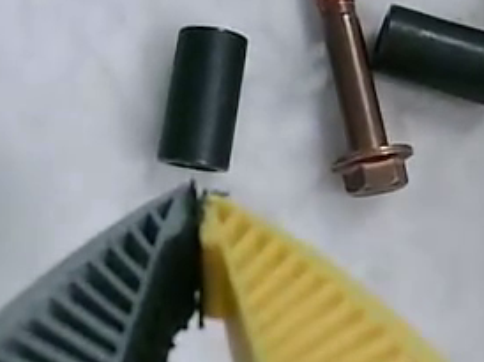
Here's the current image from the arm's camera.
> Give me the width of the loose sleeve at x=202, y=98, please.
1.7 centimetres.
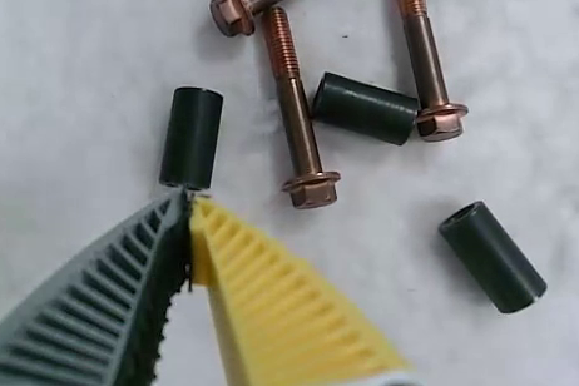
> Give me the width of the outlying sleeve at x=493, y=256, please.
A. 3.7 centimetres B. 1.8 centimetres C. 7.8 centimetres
B.
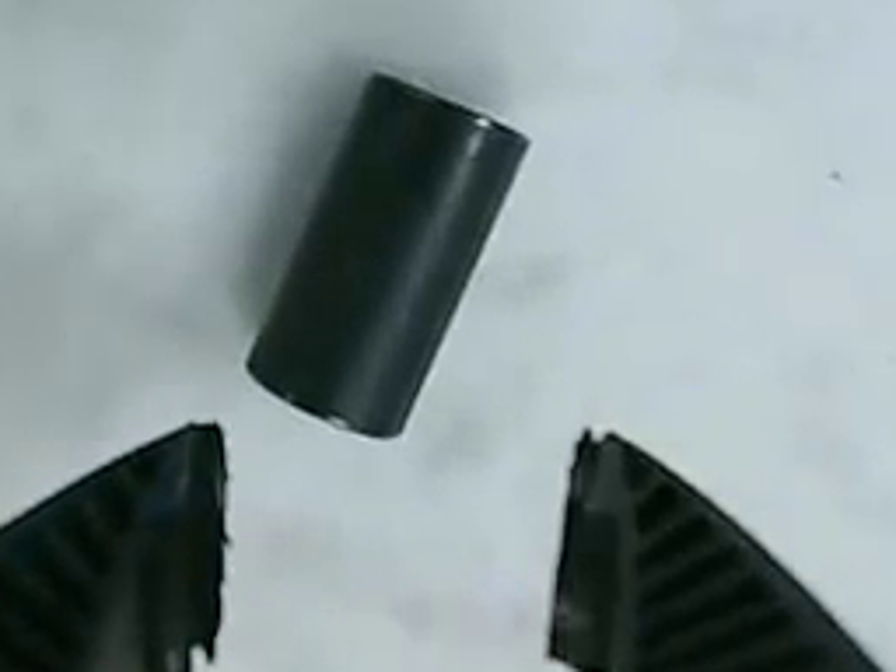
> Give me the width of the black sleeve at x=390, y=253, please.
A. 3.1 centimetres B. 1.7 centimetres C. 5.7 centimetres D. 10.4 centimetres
B.
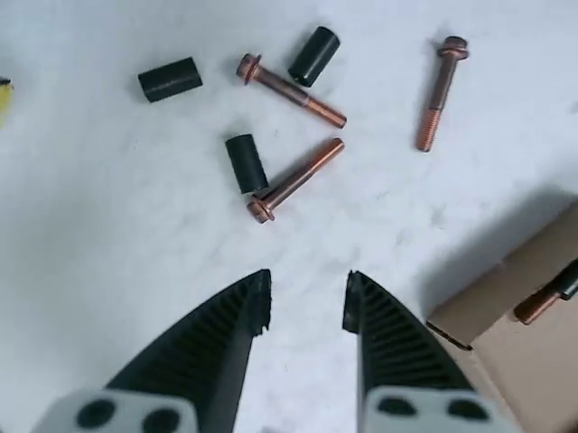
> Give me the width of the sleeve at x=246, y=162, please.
1.6 centimetres.
